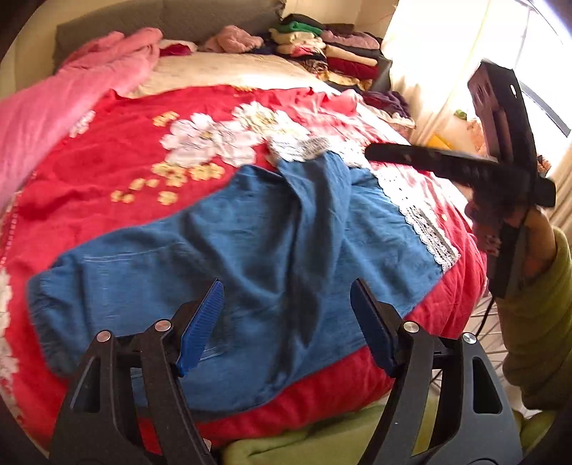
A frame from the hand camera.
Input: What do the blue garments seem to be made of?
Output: Denim fabric
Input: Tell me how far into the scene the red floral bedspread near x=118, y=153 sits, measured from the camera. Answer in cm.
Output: Roughly 25.0 cm.
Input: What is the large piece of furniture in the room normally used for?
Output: It is a bed, normally used for sleeping.
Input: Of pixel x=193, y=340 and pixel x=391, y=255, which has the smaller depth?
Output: Pixel x=193, y=340.
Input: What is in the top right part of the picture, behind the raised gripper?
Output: It is a bright window with a light curtain beside it.
